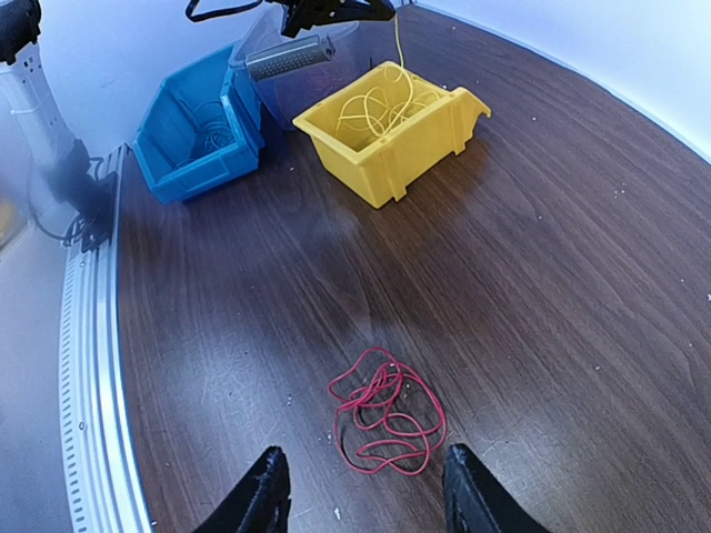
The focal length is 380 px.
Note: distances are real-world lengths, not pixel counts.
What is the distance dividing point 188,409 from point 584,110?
55.5 centimetres

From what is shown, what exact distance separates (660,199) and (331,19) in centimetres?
36.8

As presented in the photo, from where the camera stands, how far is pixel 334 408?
11.14 inches

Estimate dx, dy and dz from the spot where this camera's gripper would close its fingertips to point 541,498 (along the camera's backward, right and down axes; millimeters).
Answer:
(-112, 123, 107)

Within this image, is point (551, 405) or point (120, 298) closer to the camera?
point (551, 405)

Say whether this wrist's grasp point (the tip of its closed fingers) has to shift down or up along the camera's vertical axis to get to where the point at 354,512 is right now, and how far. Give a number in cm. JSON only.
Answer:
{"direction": "down", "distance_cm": 12.6}

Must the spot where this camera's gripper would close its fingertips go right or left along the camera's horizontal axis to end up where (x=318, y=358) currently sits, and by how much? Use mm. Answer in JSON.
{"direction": "left", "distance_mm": 38}

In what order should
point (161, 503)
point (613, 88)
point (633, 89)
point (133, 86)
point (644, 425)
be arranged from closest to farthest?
point (644, 425), point (161, 503), point (633, 89), point (613, 88), point (133, 86)

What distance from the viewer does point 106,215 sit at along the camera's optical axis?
0.529 meters

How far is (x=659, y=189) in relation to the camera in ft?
0.988

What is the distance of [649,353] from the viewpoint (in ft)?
0.758

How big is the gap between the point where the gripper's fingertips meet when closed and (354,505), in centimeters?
18.9

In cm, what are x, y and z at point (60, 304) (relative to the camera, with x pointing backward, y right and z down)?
(-45.9, -47.1, 6.4)

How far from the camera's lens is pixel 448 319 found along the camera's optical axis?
0.979ft

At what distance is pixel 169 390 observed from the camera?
33.0 centimetres

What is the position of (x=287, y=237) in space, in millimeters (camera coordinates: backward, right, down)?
(-396, -78, -29)

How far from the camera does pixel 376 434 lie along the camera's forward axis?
263mm

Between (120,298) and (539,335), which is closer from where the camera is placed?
(539,335)

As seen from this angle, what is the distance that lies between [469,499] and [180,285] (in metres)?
0.405

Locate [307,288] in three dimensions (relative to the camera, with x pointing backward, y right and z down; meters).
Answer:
(-0.352, -0.050, 0.023)

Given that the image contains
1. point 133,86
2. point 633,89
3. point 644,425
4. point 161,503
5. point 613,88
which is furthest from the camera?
point 133,86

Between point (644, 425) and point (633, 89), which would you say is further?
point (633, 89)

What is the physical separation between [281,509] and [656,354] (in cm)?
29.2

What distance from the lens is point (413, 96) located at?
431 millimetres

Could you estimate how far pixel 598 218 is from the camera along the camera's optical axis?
0.307 m

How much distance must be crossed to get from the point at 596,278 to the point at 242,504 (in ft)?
1.024

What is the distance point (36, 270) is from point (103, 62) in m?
0.430
